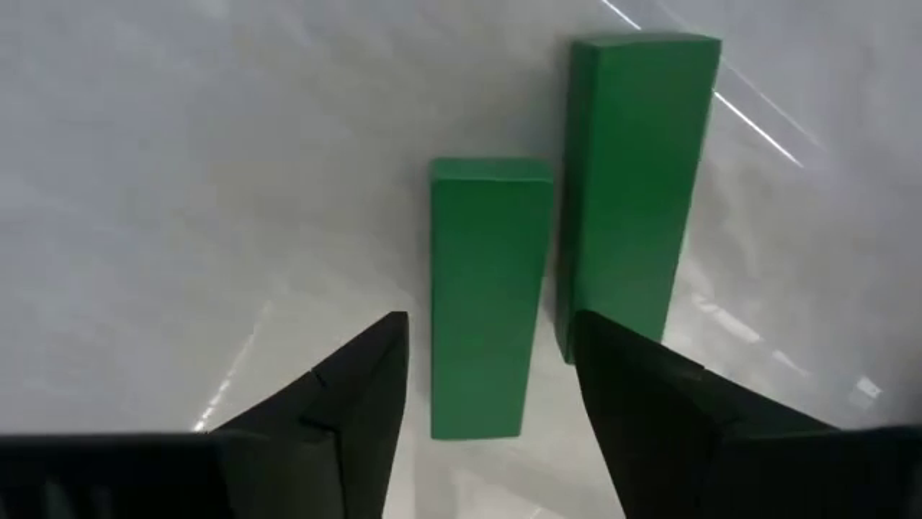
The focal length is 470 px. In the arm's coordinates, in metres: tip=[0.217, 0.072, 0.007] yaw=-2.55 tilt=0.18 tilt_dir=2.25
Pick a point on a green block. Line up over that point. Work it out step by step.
Green block: at (491, 192)
Spot straight below the gripper: (501, 321)
Gap right in the image ~ -0.004 m
Gap up in the image ~ 0.034 m
Image right, in the arm's axes = (cos(yaw), sin(yaw)) = (cos(-2.55), sin(-2.55)) = (-0.830, -0.558)
Image up, in the arm's axes = (-sin(yaw), cos(yaw)) = (0.558, -0.830)
Move = gap right * image right + gap up * image up = -0.004 * (-0.830, -0.558) + 0.034 * (0.558, -0.830) = (0.022, -0.026) m
Goal = tip + move = (0.217, 0.072) + (0.022, -0.026) = (0.239, 0.046) m
Distance to move = sqrt(0.022**2 + (-0.026)**2) = 0.034 m
Lined up before moving (within 0.02 m)? 0.034 >= 0.02, so no
